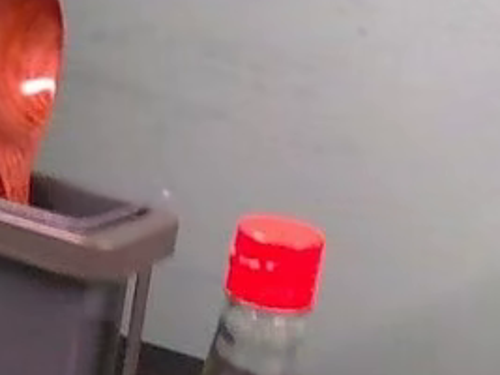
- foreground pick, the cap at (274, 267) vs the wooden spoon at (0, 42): The cap.
